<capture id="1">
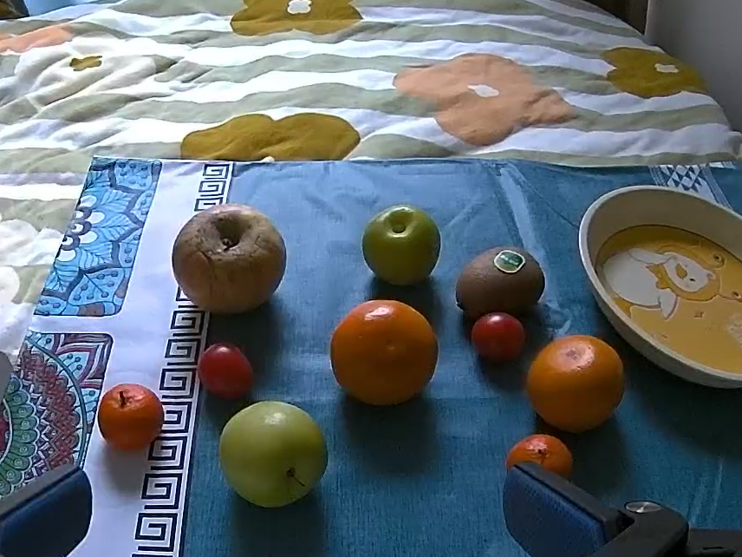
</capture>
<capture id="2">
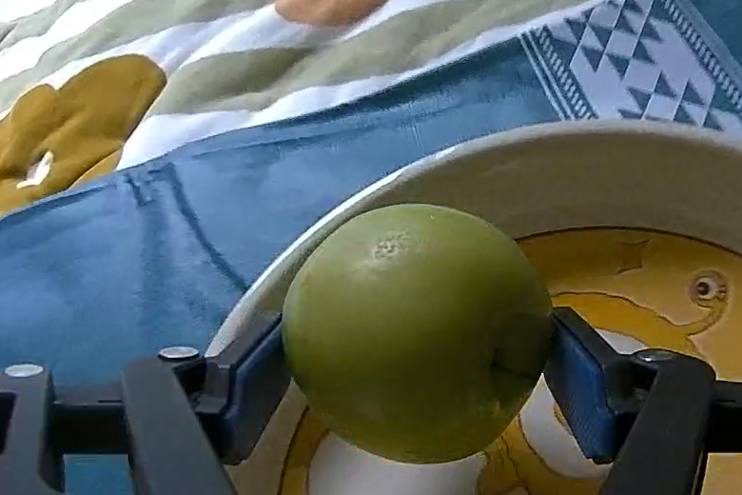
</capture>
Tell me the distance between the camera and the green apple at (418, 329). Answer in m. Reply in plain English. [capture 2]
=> The depth of the green apple at (418, 329) is 0.118 m.
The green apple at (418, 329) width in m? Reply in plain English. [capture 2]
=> The green apple at (418, 329) is approximately 0.049 m in width.
